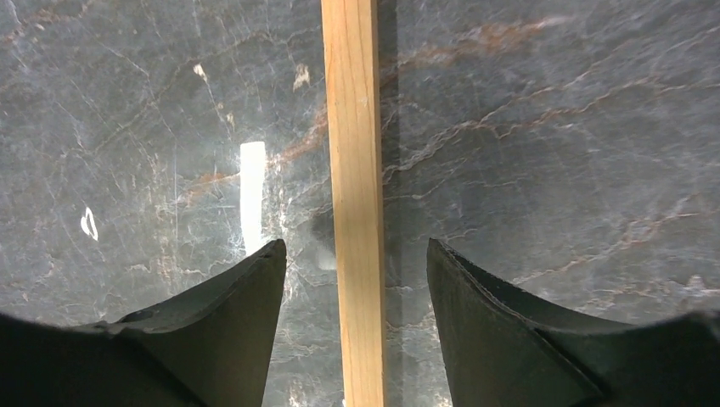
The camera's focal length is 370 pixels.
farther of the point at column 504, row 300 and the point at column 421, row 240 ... point at column 421, row 240
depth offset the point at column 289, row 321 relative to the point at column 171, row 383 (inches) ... 5
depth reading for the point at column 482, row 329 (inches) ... 3
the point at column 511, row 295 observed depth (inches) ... 3
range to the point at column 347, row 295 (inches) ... 6
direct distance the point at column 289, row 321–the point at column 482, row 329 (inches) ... 5
